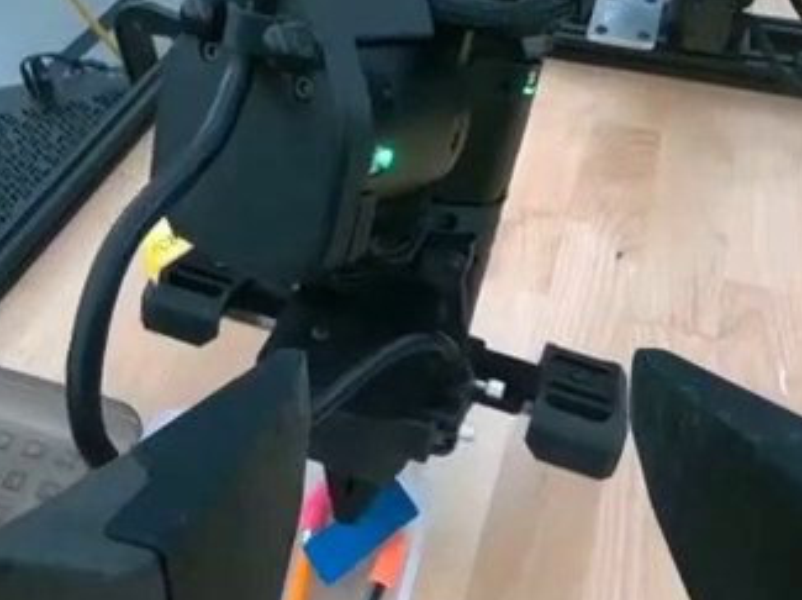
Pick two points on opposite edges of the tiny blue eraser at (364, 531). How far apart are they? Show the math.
Real span ≈ 4.8 cm
Endpoints: (314, 564), (412, 501)
Span in the image = √((412 - 314)² + (564 - 501)²) = 117 px
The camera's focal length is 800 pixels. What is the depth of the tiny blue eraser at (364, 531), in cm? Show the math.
Distance = focal length · real span / span in the image = 800 · 4.8 / 117 = 32.8 cm
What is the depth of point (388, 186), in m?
0.191
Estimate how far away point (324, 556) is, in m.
0.335
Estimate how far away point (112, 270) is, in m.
0.171
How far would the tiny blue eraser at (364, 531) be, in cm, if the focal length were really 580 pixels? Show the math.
Distance = focal length · real span / span in the image = 580 · 4.8 / 117 = 23.8 cm
